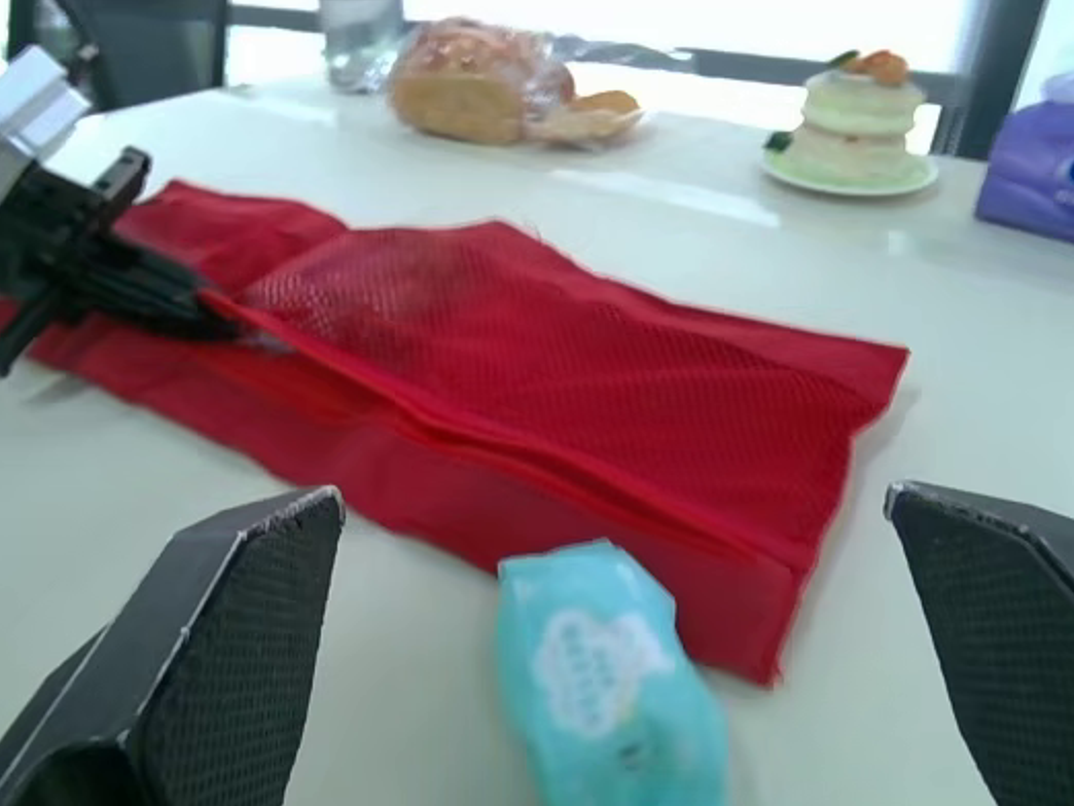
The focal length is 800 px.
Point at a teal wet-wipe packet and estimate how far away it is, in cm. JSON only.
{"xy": [616, 716], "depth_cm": 18.3}
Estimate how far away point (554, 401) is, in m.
0.31
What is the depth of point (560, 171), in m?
0.57
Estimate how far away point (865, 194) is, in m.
0.53
